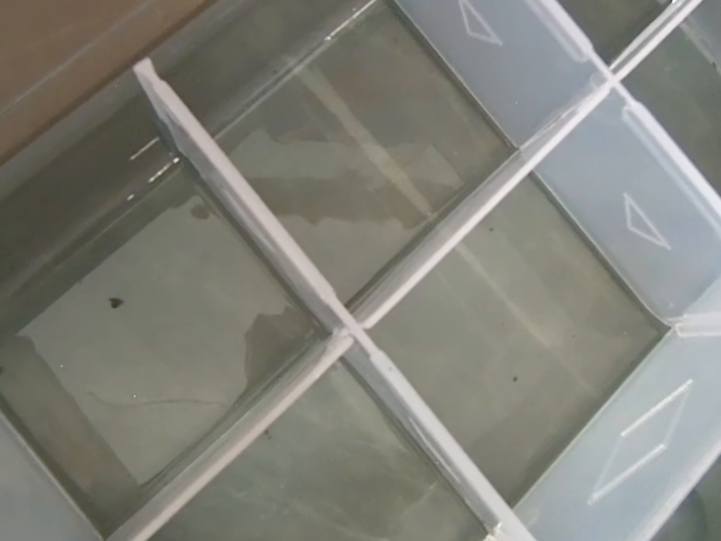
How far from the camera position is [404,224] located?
0.610ft

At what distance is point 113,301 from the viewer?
17.5cm

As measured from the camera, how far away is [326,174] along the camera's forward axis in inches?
7.27

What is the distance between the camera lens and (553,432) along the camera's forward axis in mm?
185

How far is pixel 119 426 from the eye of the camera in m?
0.173

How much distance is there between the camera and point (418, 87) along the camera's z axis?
7.47 inches

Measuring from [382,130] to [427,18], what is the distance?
0.103 feet

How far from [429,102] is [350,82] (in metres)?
0.023

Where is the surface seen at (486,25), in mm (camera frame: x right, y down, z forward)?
(31, -56, 160)

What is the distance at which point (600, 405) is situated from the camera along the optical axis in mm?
187

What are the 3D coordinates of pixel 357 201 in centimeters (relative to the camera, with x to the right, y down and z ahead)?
(0.0, -1.8, 18.5)

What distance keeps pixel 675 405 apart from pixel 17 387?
0.157 meters

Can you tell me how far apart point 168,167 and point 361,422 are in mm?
80

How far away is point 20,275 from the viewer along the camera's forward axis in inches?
6.69

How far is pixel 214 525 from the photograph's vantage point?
0.173 meters

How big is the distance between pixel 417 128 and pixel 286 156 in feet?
0.123

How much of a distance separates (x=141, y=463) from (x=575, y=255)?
126 mm

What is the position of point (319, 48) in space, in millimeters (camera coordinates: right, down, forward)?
(-11, -59, 187)
